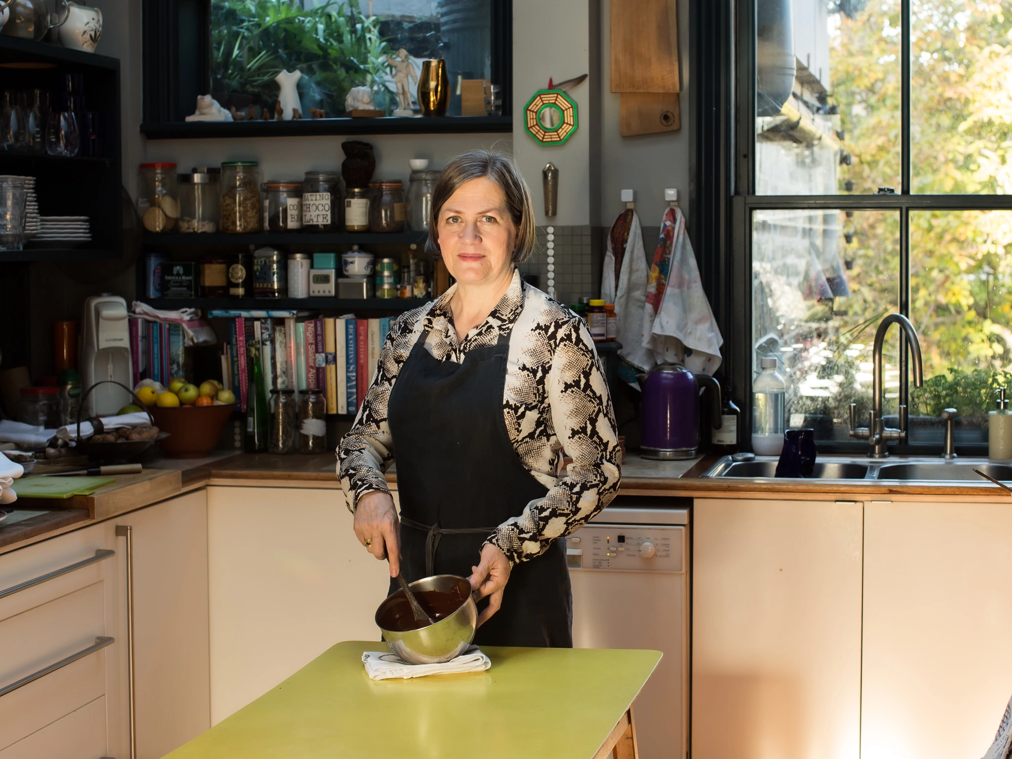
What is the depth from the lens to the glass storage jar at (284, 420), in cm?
331.1
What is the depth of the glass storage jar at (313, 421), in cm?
331.6
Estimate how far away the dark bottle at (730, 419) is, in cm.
328.9
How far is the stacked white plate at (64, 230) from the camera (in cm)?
310.9
